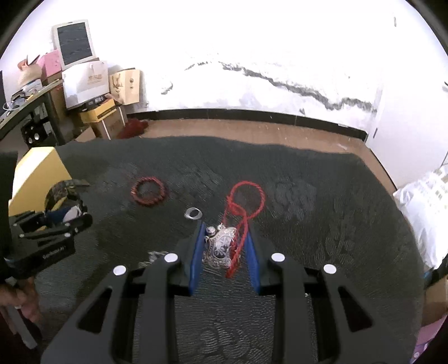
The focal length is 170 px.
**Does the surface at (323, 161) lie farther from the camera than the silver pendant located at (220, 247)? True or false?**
True

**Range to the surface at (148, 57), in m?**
1.11 meters

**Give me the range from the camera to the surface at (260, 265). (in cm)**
7 centimeters

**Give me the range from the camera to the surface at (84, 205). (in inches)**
10 inches

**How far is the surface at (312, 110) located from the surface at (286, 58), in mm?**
509 millimeters

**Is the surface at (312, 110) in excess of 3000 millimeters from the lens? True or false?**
False

